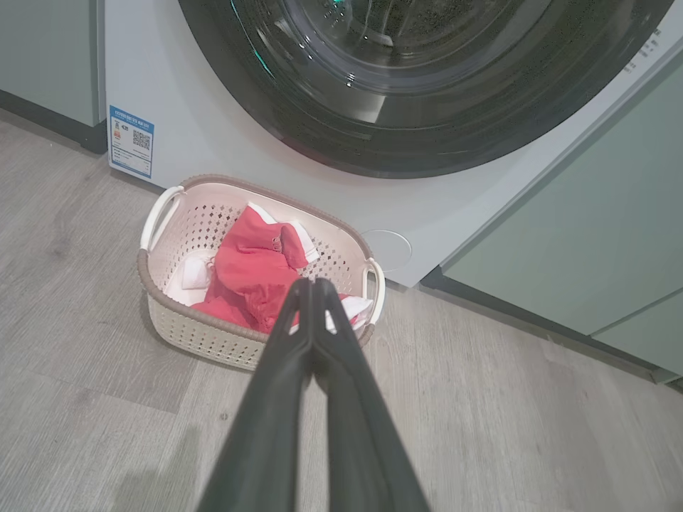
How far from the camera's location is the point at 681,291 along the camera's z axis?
0.691 metres

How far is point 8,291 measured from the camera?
1.411 feet

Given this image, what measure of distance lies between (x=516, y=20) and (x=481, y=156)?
0.492 feet

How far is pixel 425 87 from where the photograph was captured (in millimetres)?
454

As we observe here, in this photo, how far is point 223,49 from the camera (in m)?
0.404

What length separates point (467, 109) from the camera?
0.432 m

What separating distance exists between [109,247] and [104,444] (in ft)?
0.977

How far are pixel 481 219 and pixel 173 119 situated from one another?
507 millimetres

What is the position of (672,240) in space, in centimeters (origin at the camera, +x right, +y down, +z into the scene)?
(56.5, -2.6, 60.0)

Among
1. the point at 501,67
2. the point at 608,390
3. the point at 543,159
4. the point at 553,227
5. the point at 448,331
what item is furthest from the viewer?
the point at 608,390

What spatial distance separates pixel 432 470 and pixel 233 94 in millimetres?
620

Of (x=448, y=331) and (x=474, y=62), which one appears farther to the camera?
(x=448, y=331)

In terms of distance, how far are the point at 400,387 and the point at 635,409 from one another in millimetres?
730

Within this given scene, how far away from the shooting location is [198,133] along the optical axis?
52.2cm

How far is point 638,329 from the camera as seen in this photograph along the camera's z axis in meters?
0.790

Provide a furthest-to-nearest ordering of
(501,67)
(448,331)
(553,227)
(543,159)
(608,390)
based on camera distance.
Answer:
(608,390) → (448,331) → (553,227) → (543,159) → (501,67)

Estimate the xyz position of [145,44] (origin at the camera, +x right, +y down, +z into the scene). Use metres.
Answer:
(-0.253, -0.274, 0.439)

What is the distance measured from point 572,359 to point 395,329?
0.542m

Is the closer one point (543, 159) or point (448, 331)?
point (543, 159)

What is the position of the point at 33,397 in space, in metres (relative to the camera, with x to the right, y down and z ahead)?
(-0.361, 0.166, 0.372)

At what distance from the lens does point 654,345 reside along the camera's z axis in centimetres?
83.1

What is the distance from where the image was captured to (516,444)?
645mm

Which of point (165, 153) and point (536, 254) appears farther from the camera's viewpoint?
point (536, 254)
